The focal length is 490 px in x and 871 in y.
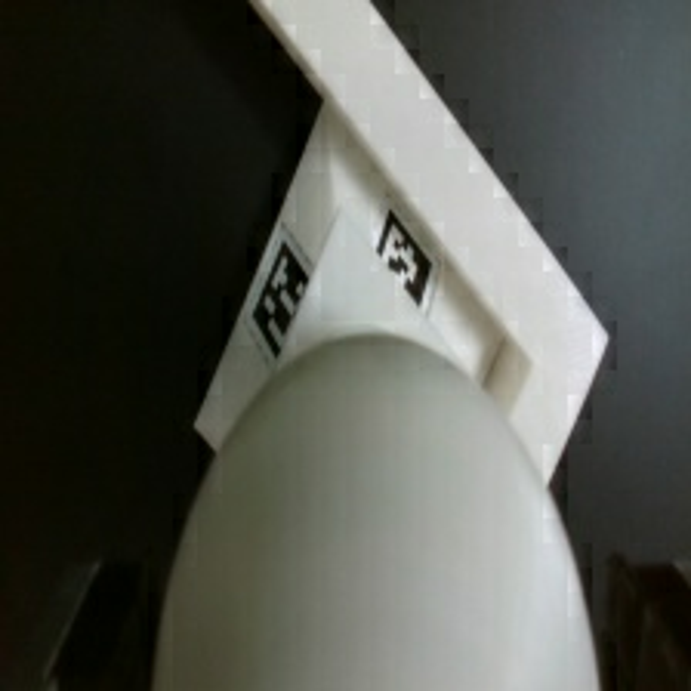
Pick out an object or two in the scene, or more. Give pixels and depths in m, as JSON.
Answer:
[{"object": "bulb", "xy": [371, 495], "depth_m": 0.063}]

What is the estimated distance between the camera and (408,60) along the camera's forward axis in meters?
0.158

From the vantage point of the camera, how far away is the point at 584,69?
19.1 cm

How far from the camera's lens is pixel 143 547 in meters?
0.199

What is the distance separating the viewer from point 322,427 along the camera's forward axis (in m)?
0.066

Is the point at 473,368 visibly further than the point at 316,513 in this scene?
Yes

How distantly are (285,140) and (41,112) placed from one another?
0.296ft

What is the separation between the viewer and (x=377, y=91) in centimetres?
15.8

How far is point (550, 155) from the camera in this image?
0.194 meters

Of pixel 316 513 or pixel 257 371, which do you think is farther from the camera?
pixel 257 371

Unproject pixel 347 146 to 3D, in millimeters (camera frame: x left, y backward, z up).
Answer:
(1, -177, 40)

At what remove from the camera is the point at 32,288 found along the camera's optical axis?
0.616 feet

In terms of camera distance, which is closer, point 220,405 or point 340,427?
point 340,427

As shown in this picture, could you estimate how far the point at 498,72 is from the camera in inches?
7.47

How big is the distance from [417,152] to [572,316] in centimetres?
6.3

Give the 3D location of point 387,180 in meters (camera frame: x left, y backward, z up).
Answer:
(-0.014, -0.180, 0.033)

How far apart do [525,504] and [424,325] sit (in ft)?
0.234

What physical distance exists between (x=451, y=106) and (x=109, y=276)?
13.8cm
